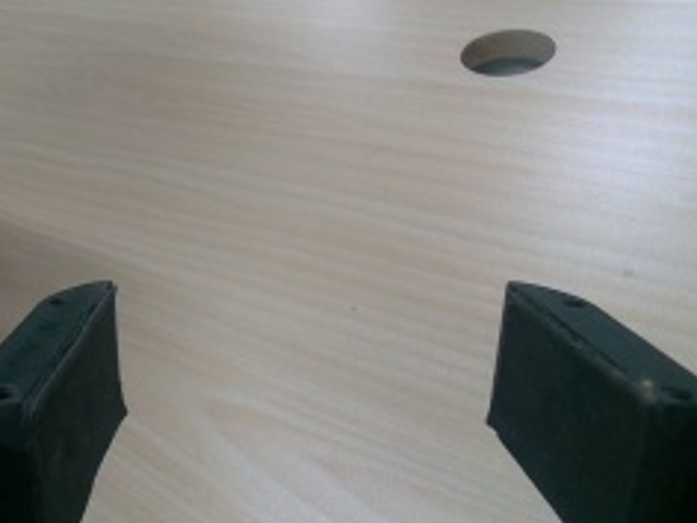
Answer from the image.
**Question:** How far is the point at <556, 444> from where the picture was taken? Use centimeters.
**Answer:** 8.8 cm.

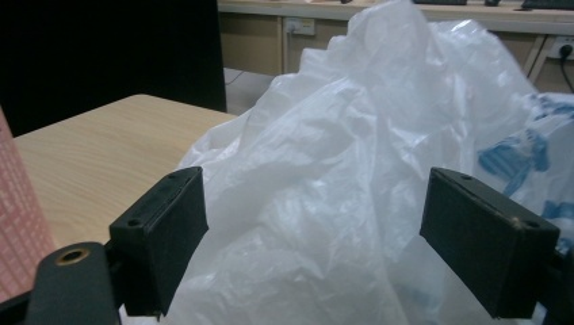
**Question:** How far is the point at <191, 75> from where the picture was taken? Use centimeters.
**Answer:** 156.2 cm.

